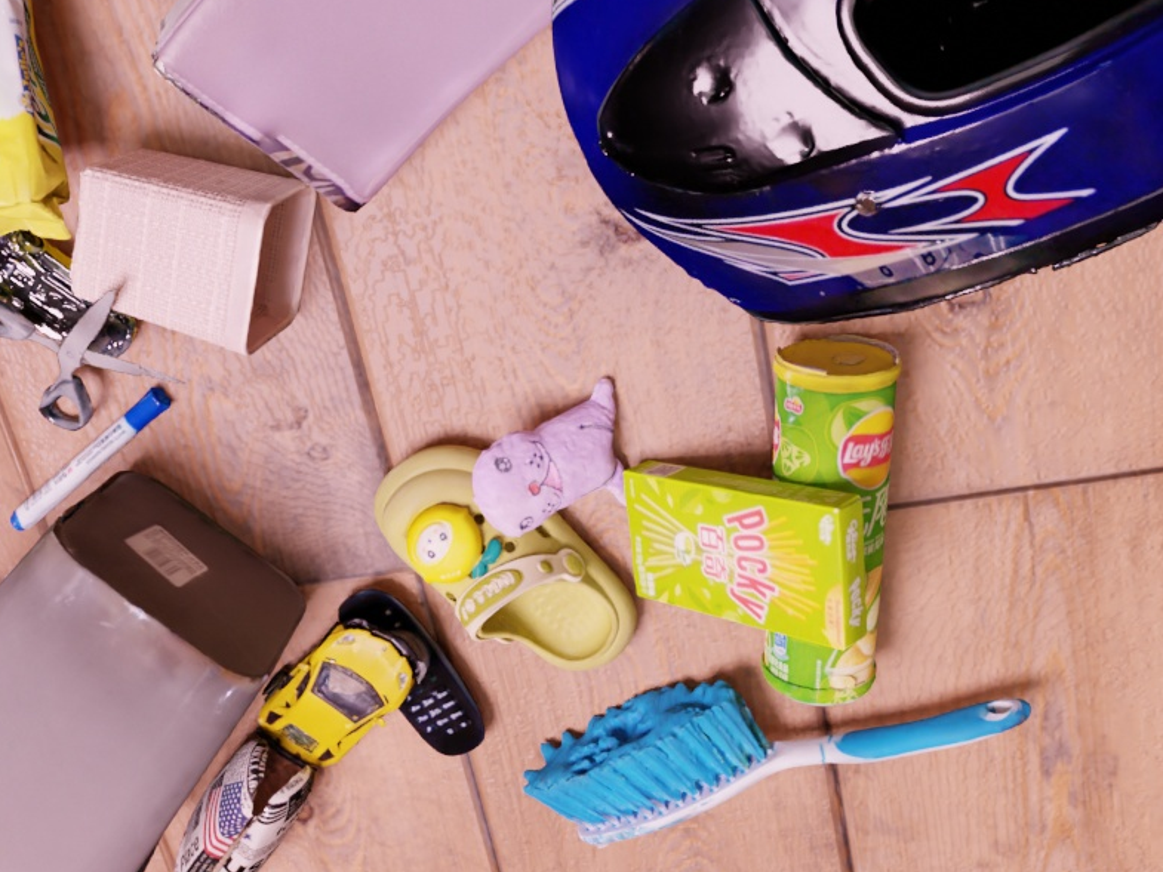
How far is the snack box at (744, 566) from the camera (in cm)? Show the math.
Opposite edges: (629, 534), (866, 573)
Physical size across the line of sight ≈ 14.1 cm
Size in the image = √((866 - 629)² + (573 - 534)²) = 240 px
Focal length ≈ 1360 px
Depth = focal length · physical size / size in the image = 1360 · 14.1 / 240 = 79.9 cm
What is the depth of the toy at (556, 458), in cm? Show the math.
Opposite edges: (472, 487), (614, 439)
Physical size across the line of sight ≈ 9.1 cm
Size in the image = √((614 - 472)² + (487 - 439)²) = 150 px
Depth = focal length · physical size / size in the image = 1360 · 9.1 / 150 = 82.5 cm
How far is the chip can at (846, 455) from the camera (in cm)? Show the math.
Opposite edges: (837, 335), (823, 705)
Physical size across the line of sight ≈ 22.2 cm
Size in the image = √((837 - 823)² + (705 - 335)²) = 370 px
Depth = focal length · physical size / size in the image = 1360 · 22.2 / 370 = 81.6 cm
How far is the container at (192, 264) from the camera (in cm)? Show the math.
Opposite edges: (75, 227), (304, 273)
Physical size across the line of sight ≈ 13.4 cm
Size in the image = √((304 - 75)² + (273 - 227)²) = 234 px
Depth = focal length · physical size / size in the image = 1360 · 13.4 / 234 = 77.9 cm
